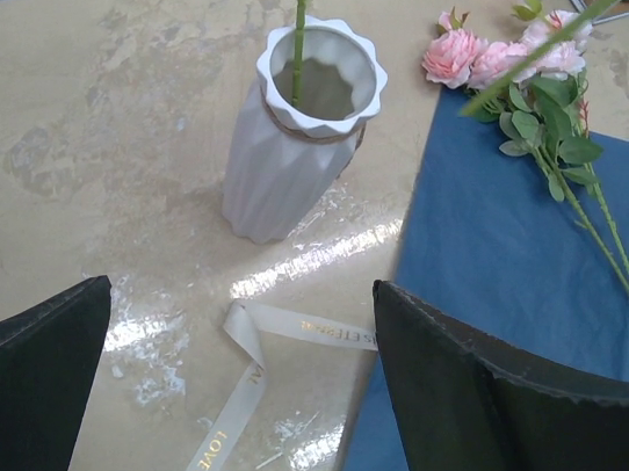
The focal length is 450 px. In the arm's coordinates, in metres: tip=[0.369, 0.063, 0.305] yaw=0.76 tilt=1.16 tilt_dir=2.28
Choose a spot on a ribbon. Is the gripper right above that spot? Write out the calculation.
Ribbon: at (248, 319)
Where the gripper would land: (221, 337)
Gap right in the picture ≈ 0.024 m
Gap up in the picture ≈ 0.015 m
Picture right, in the arm's axes = (cos(yaw), sin(yaw)) = (cos(0.76), sin(0.76)) = (0.725, 0.689)
Picture up, in the arm's axes = (-sin(yaw), cos(yaw)) = (-0.689, 0.725)
Move = gap right × picture right + gap up × picture up = 0.024 × (0.725, 0.689) + 0.015 × (-0.689, 0.725) = (0.007, 0.027) m
Target = tip + move = (0.369, 0.063) + (0.007, 0.027) = (0.376, 0.090) m
Length of the move = √(0.007² + 0.027²) = 0.028 m
Lined up (within 0.02 m)? 0.028 ≥ 0.02, so no
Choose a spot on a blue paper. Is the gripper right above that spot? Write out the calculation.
Blue paper: at (498, 255)
Where the gripper would land: (221, 337)
Gap right in the picture ≈ 0.296 m
Gap up in the picture ≈ 0.086 m
Picture right, in the arm's axes = (cos(yaw), sin(yaw)) = (cos(0.76), sin(0.76)) = (0.725, 0.689)
Picture up, in the arm's axes = (-sin(yaw), cos(yaw)) = (-0.689, 0.725)
Move = gap right × picture right + gap up × picture up = 0.296 × (0.725, 0.689) + 0.086 × (-0.689, 0.725) = (0.155, 0.266) m
Target = tip + move = (0.369, 0.063) + (0.155, 0.266) = (0.524, 0.329) m
Length of the move = √(0.155² + 0.266²) = 0.308 m
Lined up (within 0.02 m)? 0.308 ≥ 0.02, so no
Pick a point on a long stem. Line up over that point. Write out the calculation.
Long stem: at (297, 77)
Where the gripper would land: (221, 337)
Gap right in the picture ≈ 0.037 m
Gap up in the picture ≈ 0.139 m
Picture right, in the arm's axes = (cos(yaw), sin(yaw)) = (cos(0.76), sin(0.76)) = (0.725, 0.689)
Picture up, in the arm's axes = (-sin(yaw), cos(yaw)) = (-0.689, 0.725)
Move = gap right × picture right + gap up × picture up = 0.037 × (0.725, 0.689) + 0.139 × (-0.689, 0.725) = (-0.069, 0.126) m
Target = tip + move = (0.369, 0.063) + (-0.069, 0.126) = (0.300, 0.189) m
Length of the move = √((-0.069)² + 0.126²) = 0.144 m
Already lined up (within 0.02 m)? 0.144 ≥ 0.02, so no
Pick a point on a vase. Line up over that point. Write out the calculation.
Vase: at (289, 152)
Where the gripper would land: (221, 337)
Gap right in the picture ≈ 0.032 m
Gap up in the picture ≈ 0.093 m
Picture right, in the arm's axes = (cos(yaw), sin(yaw)) = (cos(0.76), sin(0.76)) = (0.725, 0.689)
Picture up, in the arm's axes = (-sin(yaw), cos(yaw)) = (-0.689, 0.725)
Move = gap right × picture right + gap up × picture up = 0.032 × (0.725, 0.689) + 0.093 × (-0.689, 0.725) = (-0.041, 0.089) m
Target = tip + move = (0.369, 0.063) + (-0.041, 0.089) = (0.328, 0.152) m
Length of the move = √((-0.041)² + 0.089²) = 0.098 m
Already lined up (within 0.02 m)? 0.098 ≥ 0.02, so no
